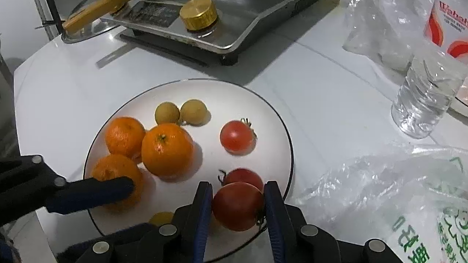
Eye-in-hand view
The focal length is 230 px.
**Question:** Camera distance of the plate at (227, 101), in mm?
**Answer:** 218

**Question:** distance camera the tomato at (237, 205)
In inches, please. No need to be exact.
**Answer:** 4

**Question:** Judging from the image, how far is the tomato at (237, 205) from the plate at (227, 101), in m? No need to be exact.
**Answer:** 0.13

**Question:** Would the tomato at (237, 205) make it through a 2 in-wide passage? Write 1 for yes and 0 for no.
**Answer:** 1

